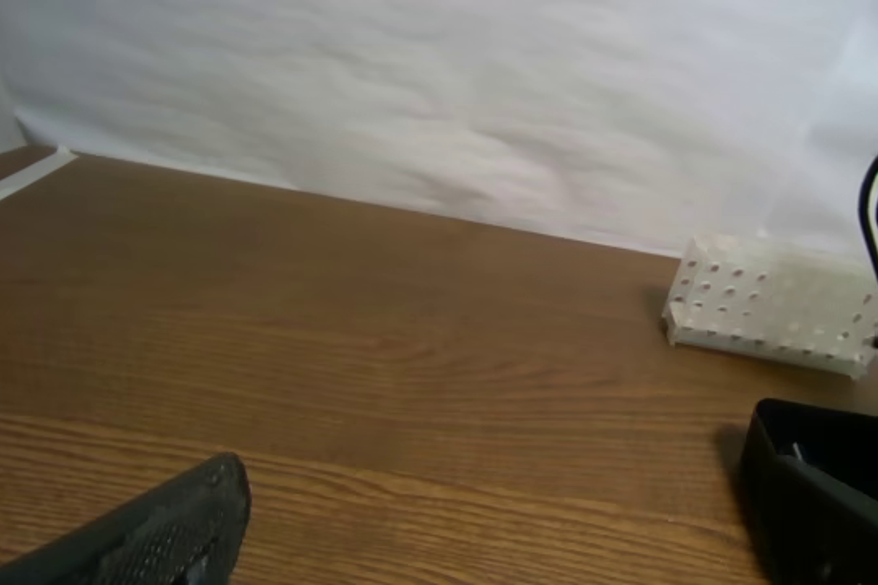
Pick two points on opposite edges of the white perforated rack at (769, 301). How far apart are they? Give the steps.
Real span ≈ 10.3 cm
Edges: (765, 357), (786, 245)
Apparent span = √((786 − 765)² + (357 − 245)²) = 114 px
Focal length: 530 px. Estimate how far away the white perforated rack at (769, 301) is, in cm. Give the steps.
Distance from the camera = focal length × real span ÷ apparent span = 530 × 10.3 ÷ 114 = 47.9 cm
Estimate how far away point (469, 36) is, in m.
0.542
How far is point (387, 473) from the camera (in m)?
0.307
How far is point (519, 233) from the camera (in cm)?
63.5
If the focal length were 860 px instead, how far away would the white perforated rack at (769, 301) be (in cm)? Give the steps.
Distance from the camera = focal length × real span ÷ apparent span = 860 × 10.3 ÷ 114 = 77.7 cm
